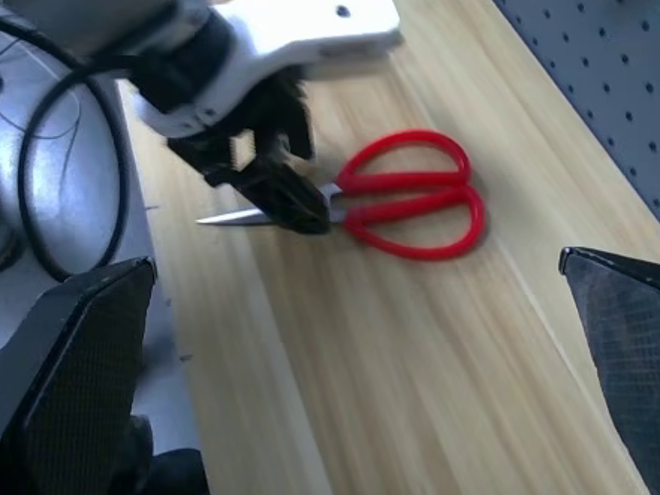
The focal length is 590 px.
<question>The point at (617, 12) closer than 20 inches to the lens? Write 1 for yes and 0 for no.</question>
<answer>1</answer>
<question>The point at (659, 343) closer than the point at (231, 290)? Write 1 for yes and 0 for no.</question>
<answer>1</answer>
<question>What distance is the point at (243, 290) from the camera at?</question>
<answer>12.7 inches</answer>
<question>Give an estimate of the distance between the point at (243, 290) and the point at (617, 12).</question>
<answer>10.4 inches</answer>
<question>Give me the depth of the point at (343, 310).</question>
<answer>12.6 inches</answer>
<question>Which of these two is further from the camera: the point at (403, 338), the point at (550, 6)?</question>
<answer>the point at (550, 6)</answer>
